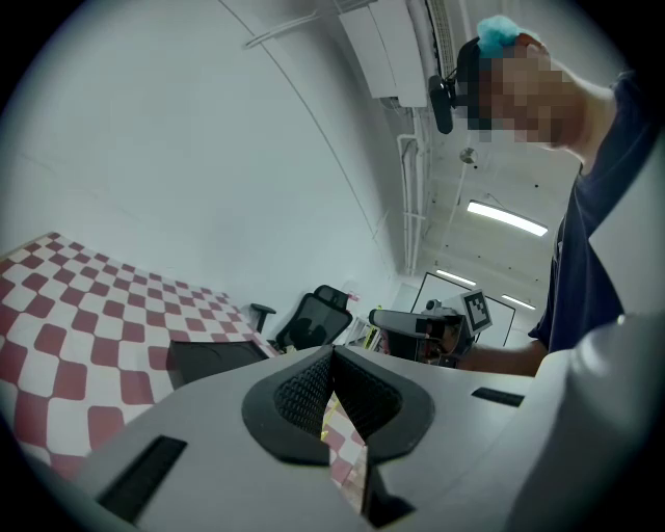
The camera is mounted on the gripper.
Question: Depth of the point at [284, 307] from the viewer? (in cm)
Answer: Close to 134.6 cm.

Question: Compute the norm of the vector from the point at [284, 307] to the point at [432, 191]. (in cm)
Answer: Approximately 344.1 cm.

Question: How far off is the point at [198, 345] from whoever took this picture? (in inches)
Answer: It's 11.3 in away.

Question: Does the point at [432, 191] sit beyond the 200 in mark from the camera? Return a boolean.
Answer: False

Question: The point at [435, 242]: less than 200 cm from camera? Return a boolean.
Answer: False

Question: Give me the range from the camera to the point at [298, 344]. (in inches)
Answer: It's 48.7 in away.

